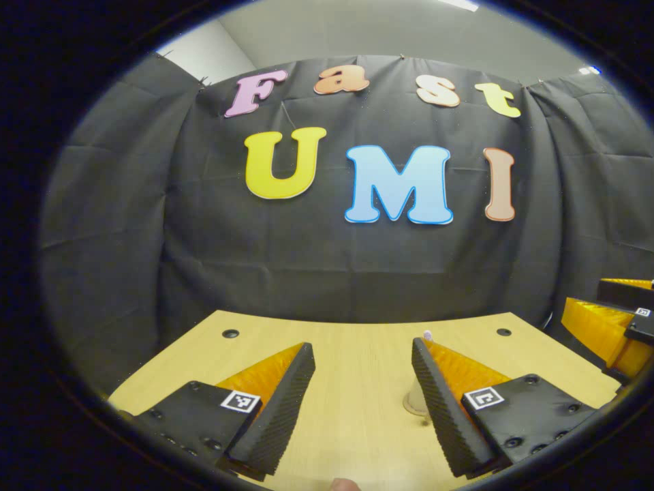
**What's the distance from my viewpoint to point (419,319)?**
around 71.3 centimeters

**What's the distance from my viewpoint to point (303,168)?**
around 70.0 centimeters

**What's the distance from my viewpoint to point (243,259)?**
around 75.7 centimeters

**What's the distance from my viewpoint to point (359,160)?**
around 65.6 centimeters

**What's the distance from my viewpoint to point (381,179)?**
around 65.7 centimeters

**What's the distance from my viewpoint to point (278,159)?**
around 70.6 centimeters

